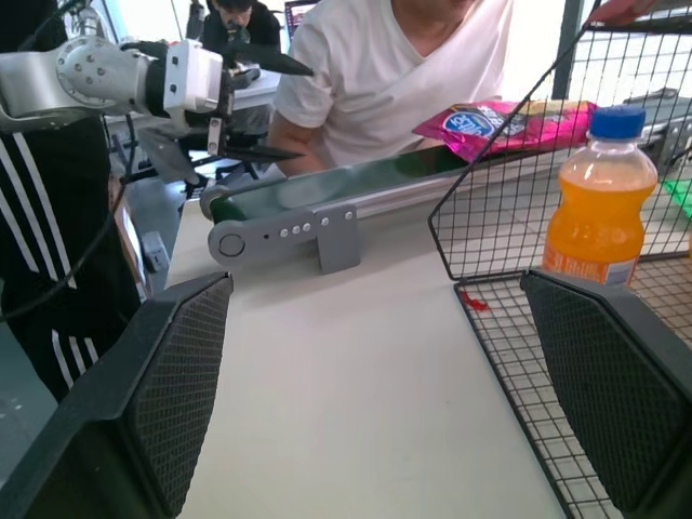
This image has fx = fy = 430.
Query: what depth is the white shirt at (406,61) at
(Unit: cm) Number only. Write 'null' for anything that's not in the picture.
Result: 78.4
